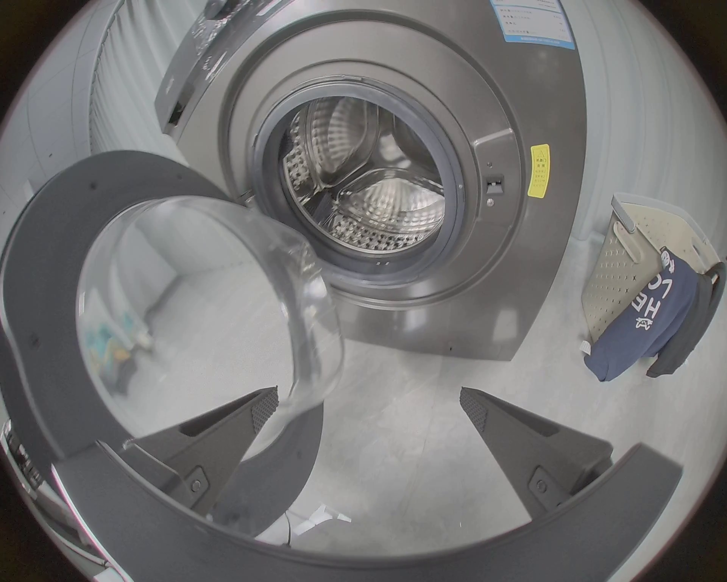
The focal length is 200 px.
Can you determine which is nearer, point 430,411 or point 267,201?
point 267,201

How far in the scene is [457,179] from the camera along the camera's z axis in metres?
0.182

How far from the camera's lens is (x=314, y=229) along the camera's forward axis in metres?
0.408

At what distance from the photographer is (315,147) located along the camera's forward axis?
0.475 meters

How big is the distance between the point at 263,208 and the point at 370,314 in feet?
1.048

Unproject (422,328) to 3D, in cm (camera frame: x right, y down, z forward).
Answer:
(13.0, 8.4, 43.2)

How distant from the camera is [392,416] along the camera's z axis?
46.9 centimetres

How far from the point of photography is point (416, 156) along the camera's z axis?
413mm

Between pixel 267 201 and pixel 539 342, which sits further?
pixel 539 342

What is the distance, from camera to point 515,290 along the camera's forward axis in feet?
0.836

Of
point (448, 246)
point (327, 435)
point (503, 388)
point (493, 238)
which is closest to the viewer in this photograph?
point (493, 238)

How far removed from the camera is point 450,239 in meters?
0.244

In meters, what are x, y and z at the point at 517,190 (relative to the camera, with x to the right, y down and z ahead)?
(0.159, -0.104, 0.159)

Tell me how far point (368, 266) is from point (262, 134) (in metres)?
0.284

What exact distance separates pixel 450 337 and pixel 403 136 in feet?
1.557

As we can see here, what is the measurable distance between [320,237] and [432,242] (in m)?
0.233

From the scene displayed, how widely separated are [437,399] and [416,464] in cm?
17.1

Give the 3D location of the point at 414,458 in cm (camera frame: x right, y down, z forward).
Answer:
(11.9, 40.2, 37.8)

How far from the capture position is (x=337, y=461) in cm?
42.6

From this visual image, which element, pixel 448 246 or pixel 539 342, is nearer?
pixel 448 246

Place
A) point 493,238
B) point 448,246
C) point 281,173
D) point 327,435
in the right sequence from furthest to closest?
1. point 327,435
2. point 281,173
3. point 448,246
4. point 493,238

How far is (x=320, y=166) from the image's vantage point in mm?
531

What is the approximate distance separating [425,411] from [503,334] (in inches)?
10.80
